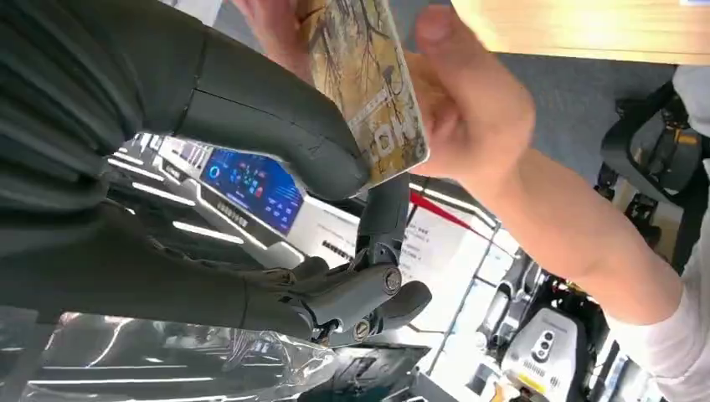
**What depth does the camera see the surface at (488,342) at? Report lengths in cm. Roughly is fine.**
Roughly 166 cm.

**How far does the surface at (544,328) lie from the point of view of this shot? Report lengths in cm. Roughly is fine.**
Roughly 146 cm.

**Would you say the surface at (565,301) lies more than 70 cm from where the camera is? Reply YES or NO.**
YES.

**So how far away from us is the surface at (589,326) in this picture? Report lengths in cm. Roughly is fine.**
Roughly 139 cm.

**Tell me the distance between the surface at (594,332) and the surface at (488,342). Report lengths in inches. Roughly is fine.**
Roughly 17 in.

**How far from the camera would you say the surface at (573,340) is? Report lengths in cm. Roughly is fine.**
Roughly 138 cm.

